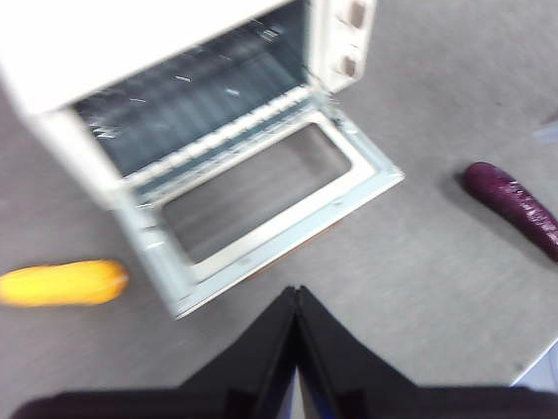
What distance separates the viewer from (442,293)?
49.3 cm

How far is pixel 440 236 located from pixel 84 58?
0.41 metres

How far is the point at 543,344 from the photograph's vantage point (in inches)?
18.28

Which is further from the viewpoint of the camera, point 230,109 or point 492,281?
point 230,109

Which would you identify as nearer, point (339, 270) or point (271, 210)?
point (339, 270)

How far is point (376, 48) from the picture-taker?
2.147 feet

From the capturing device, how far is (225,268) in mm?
476

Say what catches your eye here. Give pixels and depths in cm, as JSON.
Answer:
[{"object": "oven door", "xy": [269, 205], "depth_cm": 55.0}]

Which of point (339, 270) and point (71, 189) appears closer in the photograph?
point (339, 270)

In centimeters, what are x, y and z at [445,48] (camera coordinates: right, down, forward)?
(24.2, -23.5, 64.9)

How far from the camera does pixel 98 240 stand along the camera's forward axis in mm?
540

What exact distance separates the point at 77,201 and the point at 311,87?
32.0cm

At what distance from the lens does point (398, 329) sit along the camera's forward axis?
1.570 ft

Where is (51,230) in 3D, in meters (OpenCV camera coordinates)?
(-0.270, 0.025, 0.549)

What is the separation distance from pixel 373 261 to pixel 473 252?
0.12 m

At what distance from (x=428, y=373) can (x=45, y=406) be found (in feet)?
1.52

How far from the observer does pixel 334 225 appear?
535mm

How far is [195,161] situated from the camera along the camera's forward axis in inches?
21.13
